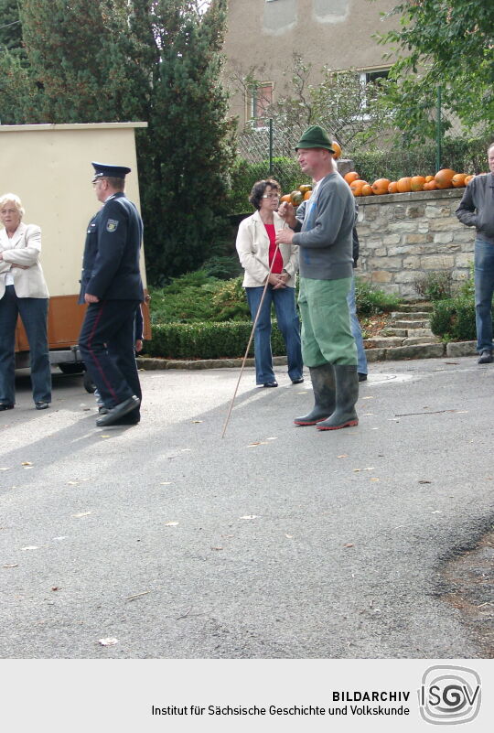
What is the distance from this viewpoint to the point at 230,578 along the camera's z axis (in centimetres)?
438

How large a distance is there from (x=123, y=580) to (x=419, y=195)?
12091 mm

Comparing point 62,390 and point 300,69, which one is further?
point 300,69

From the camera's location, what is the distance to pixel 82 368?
12.9m

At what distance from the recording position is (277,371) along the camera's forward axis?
1230cm

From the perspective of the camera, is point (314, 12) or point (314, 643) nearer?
point (314, 643)

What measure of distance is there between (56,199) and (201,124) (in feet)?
21.4

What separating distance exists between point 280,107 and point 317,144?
602 inches

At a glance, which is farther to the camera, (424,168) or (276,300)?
(424,168)

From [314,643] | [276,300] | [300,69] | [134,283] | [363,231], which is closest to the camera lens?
[314,643]

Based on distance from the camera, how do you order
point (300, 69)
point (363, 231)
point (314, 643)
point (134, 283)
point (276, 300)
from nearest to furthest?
1. point (314, 643)
2. point (134, 283)
3. point (276, 300)
4. point (363, 231)
5. point (300, 69)

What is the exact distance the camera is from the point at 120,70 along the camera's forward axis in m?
17.4

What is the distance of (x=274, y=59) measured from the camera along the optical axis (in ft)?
93.6

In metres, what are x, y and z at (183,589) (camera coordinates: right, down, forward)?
(-0.25, 0.89, 4.26)

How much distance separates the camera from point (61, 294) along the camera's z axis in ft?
38.6

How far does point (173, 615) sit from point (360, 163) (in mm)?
15636

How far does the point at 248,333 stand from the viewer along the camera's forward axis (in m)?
13.5

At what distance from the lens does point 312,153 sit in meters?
7.48

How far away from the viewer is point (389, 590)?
4.11 metres

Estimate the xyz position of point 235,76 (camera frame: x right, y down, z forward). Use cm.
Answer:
(-28, -700, 2577)

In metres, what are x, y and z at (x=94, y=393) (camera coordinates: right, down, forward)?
(-1.51, 0.27, 10.59)

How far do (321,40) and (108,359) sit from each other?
2108 cm

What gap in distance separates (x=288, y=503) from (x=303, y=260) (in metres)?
2.59
